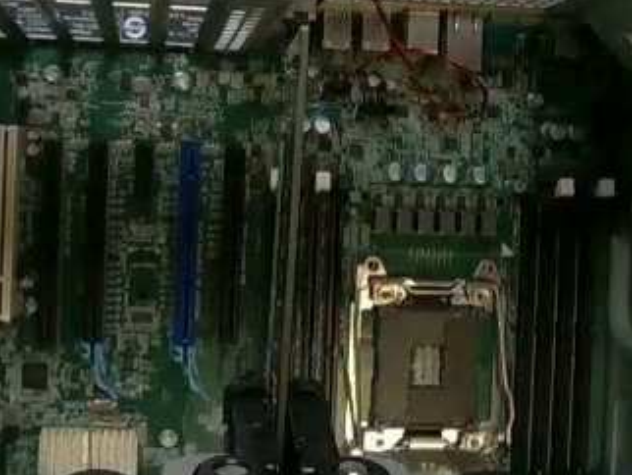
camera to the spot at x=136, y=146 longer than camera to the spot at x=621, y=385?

No

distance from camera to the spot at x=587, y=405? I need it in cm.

Looks like 39.8 cm.

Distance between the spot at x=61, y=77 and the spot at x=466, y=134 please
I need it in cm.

I'd say 19.2 cm.

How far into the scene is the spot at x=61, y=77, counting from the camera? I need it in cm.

It's roughly 33.5 cm from the lens.

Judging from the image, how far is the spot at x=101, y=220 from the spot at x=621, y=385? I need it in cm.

Around 25.7 cm.

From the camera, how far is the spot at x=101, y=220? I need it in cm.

The spot at x=101, y=220 sits about 33.7 cm away.

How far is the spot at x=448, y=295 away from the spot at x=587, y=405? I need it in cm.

8.9 cm or so.

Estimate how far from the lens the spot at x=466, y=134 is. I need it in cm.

Maybe 37.9 cm.

